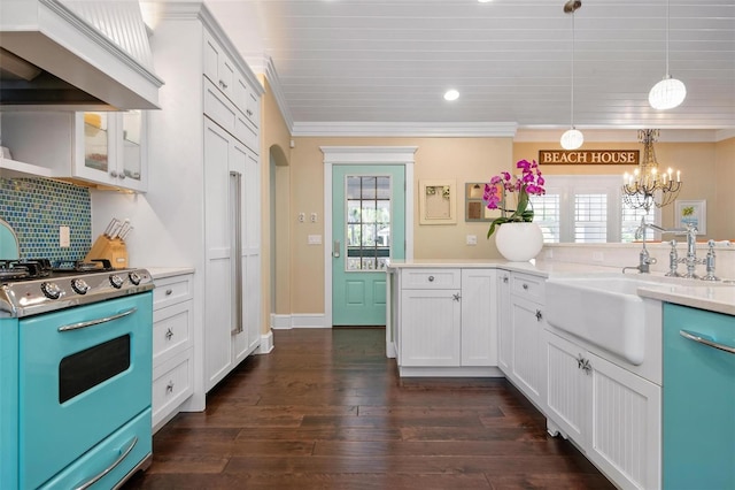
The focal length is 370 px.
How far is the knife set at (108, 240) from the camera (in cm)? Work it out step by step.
Opposite edges: (124, 219), (116, 268)
Physical span: about 29.7 cm
Span in pixels = sqrt((124 - 116)^2 + (268 - 219)^2) = 50 px
Depth = focal length * physical span / span in pixels = 370 * 29.7 / 50 = 219.8 cm
